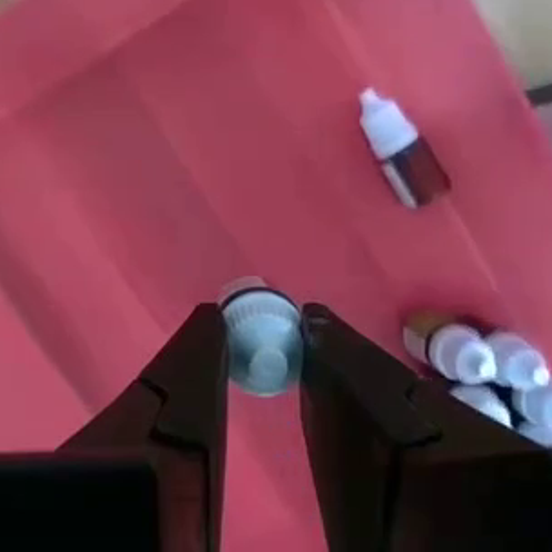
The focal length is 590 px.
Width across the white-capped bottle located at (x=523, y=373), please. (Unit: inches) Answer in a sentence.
To grasp the white-capped bottle located at (x=523, y=373), the gripper must open about 0.6 in.
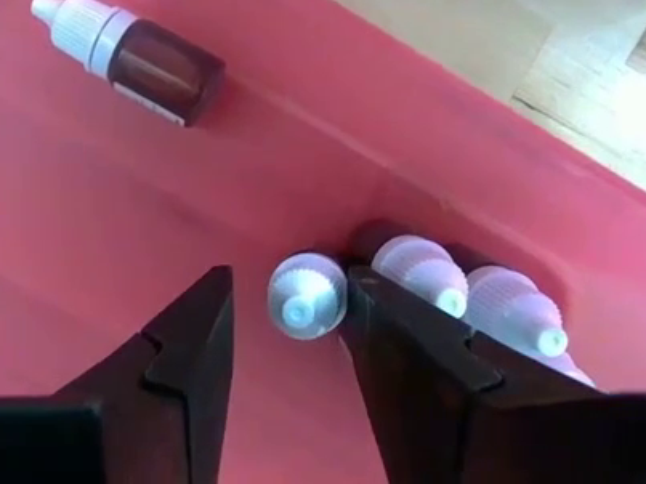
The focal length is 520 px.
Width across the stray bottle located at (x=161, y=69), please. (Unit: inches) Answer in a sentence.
To grasp the stray bottle located at (x=161, y=69), the gripper must open about 0.6 in.
